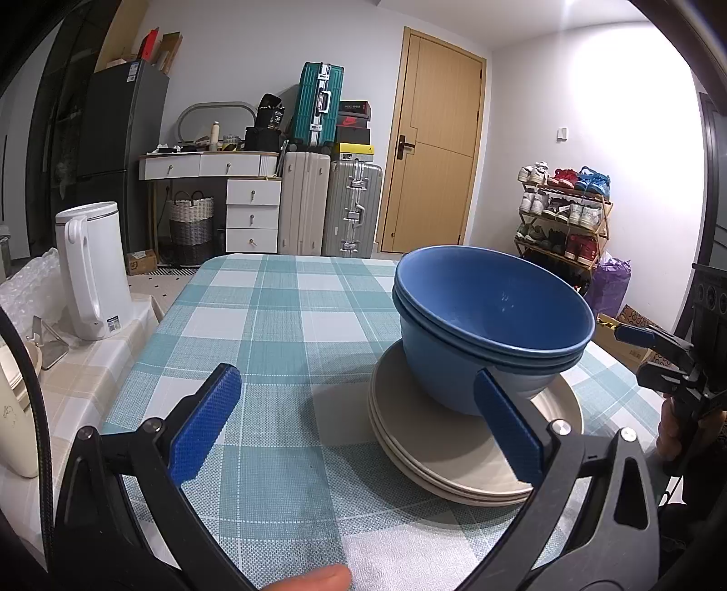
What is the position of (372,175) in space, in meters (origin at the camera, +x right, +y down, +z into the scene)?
(0.115, -0.722, 1.755)

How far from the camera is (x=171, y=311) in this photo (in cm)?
33.2

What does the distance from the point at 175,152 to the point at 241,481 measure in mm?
2033

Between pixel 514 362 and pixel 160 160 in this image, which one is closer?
pixel 514 362

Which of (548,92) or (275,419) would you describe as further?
(548,92)

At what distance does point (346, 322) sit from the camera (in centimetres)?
38.2

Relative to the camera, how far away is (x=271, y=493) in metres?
0.143

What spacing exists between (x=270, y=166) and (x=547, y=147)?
88.00 inches

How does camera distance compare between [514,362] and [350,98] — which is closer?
[514,362]

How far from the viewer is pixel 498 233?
7.945ft

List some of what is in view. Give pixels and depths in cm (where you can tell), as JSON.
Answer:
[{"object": "shoe rack", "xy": [563, 214], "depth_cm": 140.1}, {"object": "checked tablecloth", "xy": [272, 328], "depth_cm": 34.3}, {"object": "white kettle", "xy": [91, 273]}]

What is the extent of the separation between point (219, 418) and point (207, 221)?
75.80 inches

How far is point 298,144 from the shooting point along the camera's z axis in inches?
64.73

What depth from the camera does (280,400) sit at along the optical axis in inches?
9.06

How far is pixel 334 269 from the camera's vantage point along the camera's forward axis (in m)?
0.578

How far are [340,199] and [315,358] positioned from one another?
160.9 centimetres

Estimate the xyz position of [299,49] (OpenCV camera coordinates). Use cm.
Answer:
(-45.8, -191.7, 165.0)

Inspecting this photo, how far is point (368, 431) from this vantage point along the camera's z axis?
0.210 meters
